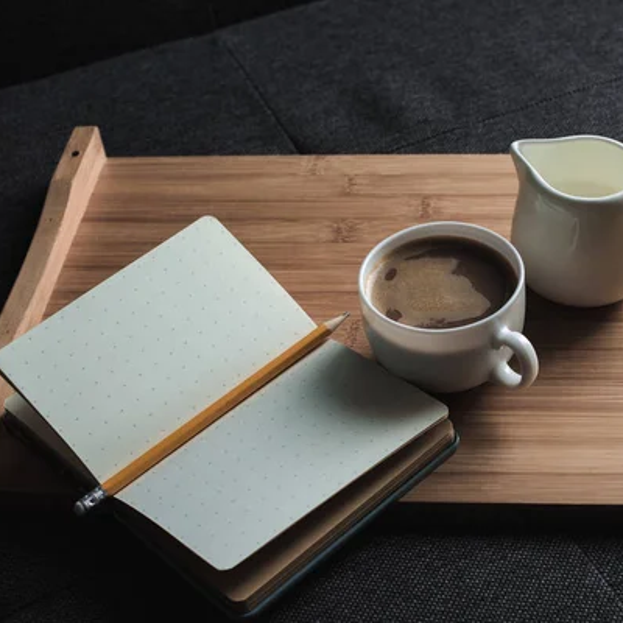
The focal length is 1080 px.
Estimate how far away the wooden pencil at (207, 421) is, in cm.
79.3
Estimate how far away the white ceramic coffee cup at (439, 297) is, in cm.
80.4
